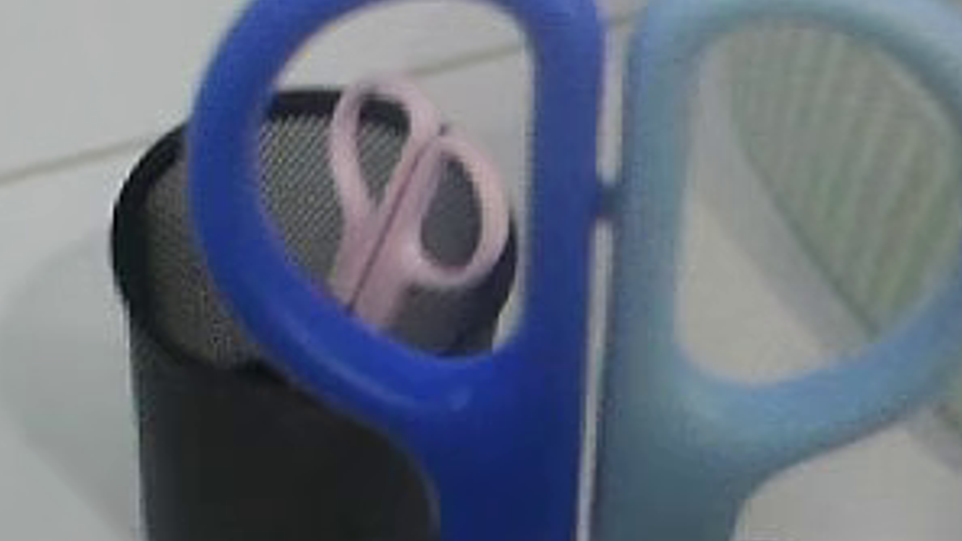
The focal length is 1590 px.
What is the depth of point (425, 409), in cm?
10.6
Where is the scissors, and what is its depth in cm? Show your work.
Position in the image: (383, 257)
Opposite edges: (417, 85), (417, 289)
Span in the image = 289 − 85 = 204 px
Actual span ≈ 4.6 cm
Distance = focal length × actual span / span in the image = 1590 × 4.6 / 204 = 35.9 cm
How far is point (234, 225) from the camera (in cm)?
10.4
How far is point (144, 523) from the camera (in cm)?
39.0
